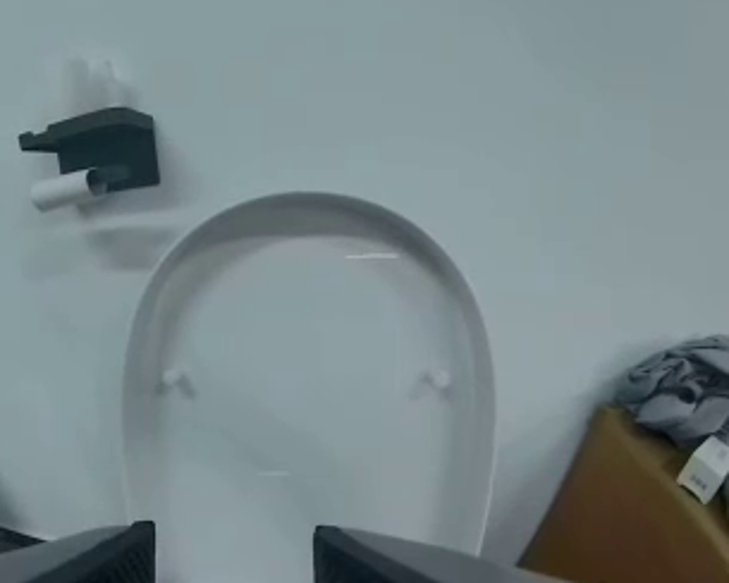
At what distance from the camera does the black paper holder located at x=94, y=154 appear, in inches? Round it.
It's 17 inches away.
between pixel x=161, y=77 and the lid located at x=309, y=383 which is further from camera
My answer is pixel x=161, y=77.
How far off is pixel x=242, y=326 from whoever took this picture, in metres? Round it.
The depth is 0.33 metres.
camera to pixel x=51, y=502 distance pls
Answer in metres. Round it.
Roughly 0.61 metres from the viewpoint.
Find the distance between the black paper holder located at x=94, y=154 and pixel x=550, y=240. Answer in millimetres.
My estimate is 690 millimetres.
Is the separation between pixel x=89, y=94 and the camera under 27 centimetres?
no
